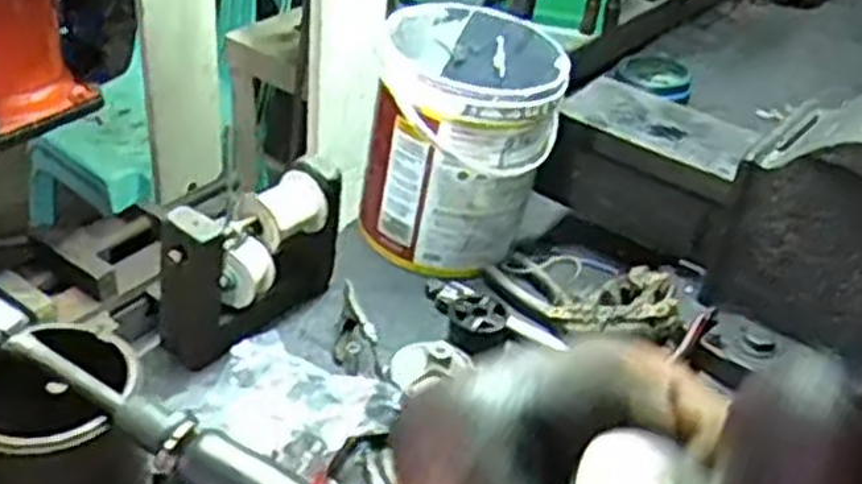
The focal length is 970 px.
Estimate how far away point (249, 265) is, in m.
0.777
